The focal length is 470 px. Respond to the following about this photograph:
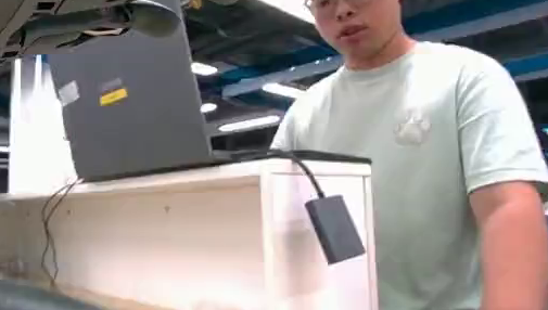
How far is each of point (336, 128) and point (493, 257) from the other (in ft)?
1.19

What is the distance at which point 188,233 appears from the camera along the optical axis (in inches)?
34.73

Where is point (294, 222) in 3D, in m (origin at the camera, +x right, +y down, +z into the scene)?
(0.022, 0.075, 0.526)

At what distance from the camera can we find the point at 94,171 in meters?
0.74

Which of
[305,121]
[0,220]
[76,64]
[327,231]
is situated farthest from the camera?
[0,220]

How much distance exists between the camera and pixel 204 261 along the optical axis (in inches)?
33.50

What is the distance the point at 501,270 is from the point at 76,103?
65.7cm

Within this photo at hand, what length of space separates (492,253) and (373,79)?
0.37m

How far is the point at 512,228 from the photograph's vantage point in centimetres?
67.1

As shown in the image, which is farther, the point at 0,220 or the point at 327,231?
the point at 0,220

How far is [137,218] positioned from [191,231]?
0.594ft

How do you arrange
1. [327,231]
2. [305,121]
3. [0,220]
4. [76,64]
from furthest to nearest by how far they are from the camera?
[0,220] > [305,121] > [76,64] > [327,231]

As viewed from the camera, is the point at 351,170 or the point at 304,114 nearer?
the point at 351,170

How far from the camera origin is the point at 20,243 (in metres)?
1.38

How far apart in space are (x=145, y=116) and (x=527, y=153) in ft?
1.83

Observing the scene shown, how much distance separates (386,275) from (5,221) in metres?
1.14

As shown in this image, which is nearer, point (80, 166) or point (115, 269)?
point (80, 166)

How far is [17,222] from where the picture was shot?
1.36 meters

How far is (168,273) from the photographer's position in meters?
0.93

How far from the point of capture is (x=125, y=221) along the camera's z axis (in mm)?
1026

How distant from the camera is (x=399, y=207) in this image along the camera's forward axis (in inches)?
32.11

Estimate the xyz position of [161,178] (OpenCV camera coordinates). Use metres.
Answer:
(-0.157, 0.032, 0.642)

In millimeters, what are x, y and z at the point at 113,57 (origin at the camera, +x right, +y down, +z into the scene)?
(-223, -135, 638)
